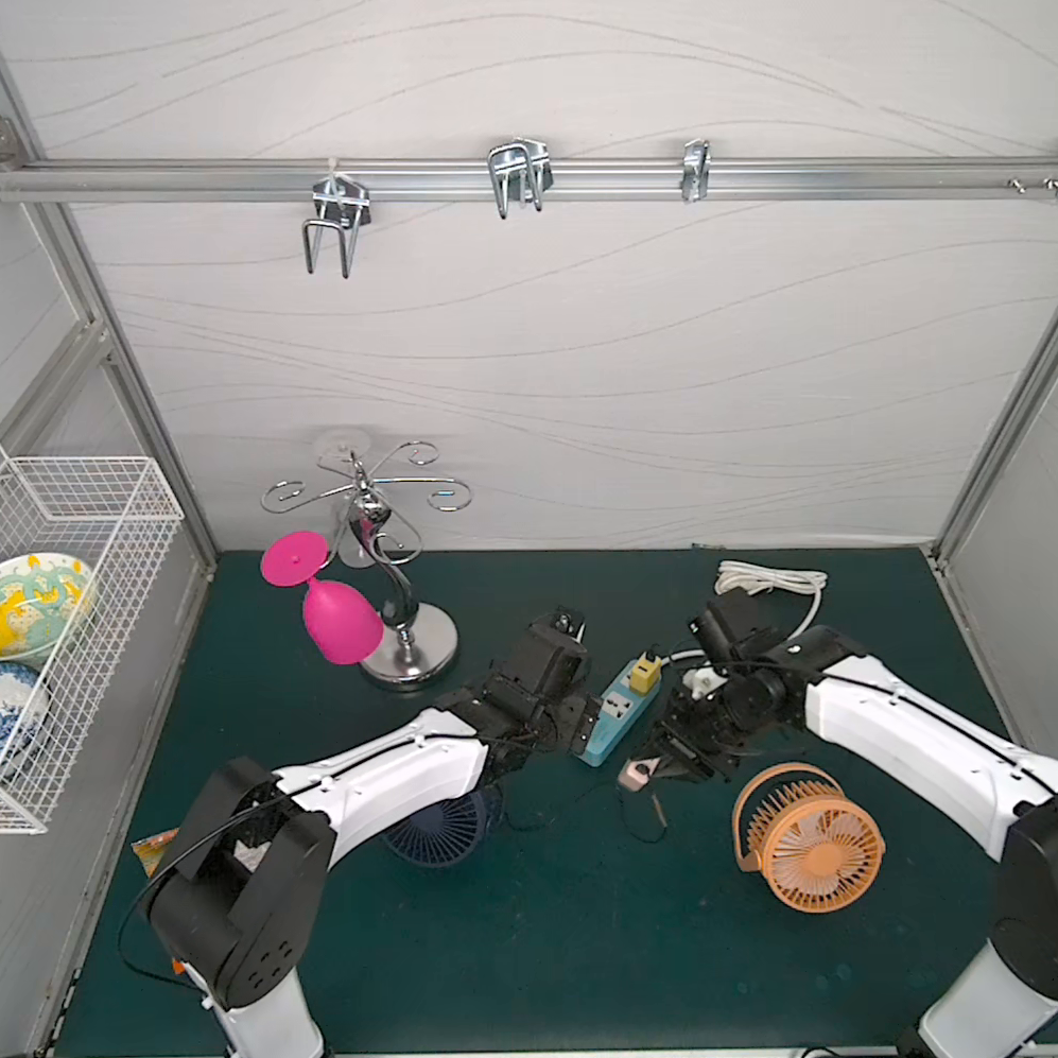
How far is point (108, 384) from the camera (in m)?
1.00
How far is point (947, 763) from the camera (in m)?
0.52
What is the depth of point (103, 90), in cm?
79.2
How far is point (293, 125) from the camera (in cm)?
81.1
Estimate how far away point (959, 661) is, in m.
1.11
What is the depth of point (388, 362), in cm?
102.4
